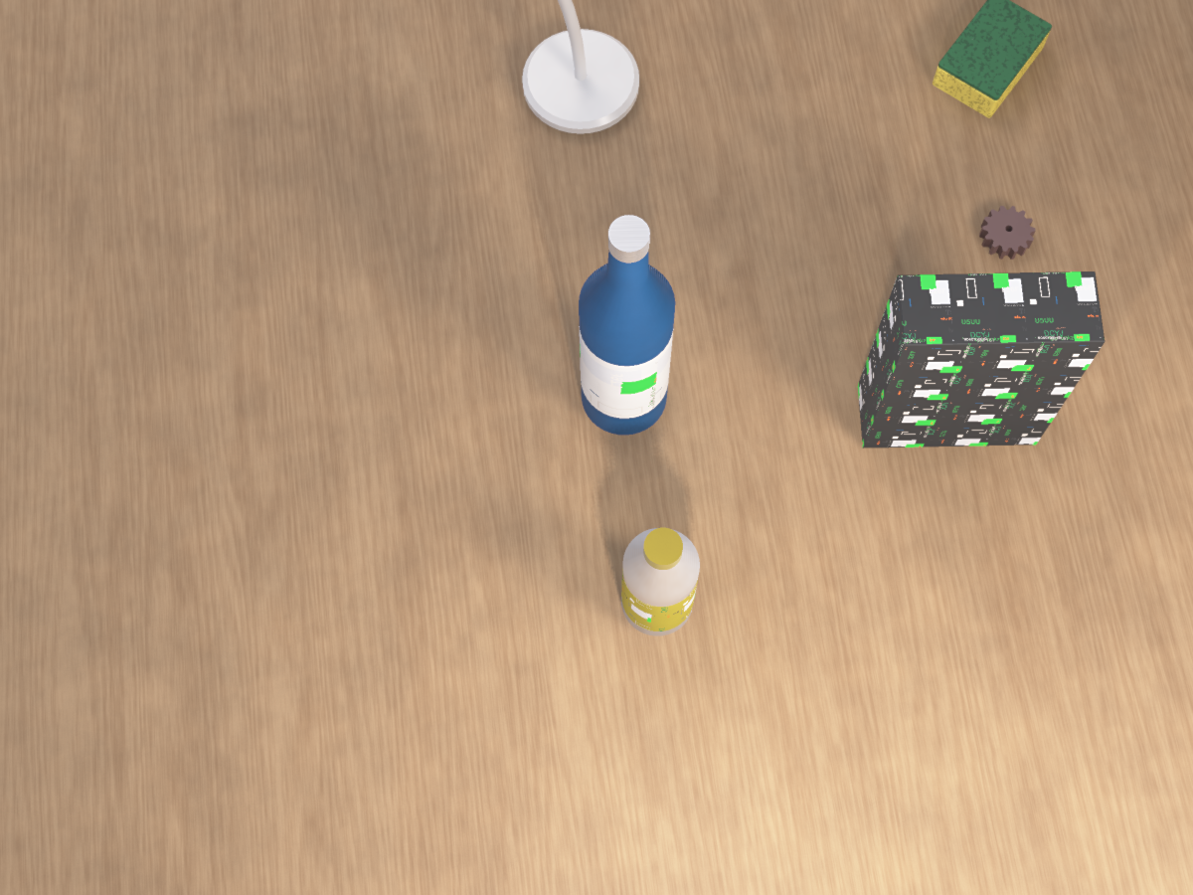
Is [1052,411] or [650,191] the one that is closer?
[1052,411]

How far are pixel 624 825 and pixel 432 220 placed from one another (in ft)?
1.90

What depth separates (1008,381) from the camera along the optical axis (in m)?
1.34

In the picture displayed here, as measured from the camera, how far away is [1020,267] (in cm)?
153.8

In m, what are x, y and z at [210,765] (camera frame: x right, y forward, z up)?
(-0.316, 1.377, -0.260)

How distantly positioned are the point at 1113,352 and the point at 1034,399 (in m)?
0.17

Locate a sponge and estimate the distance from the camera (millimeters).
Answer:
(991, 55), 1576 millimeters

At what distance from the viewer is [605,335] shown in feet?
4.27

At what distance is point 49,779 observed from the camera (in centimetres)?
137.4

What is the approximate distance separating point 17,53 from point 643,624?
2.722 ft

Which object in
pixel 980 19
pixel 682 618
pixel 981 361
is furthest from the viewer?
pixel 980 19

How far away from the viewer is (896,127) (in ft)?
5.22

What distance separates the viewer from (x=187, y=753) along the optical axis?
138.1cm

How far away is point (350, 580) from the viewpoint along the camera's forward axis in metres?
1.43

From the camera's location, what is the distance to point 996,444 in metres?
1.47

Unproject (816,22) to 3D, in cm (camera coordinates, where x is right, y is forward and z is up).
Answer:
(21.4, 163.3, 41.2)

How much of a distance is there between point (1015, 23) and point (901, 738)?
2.253ft
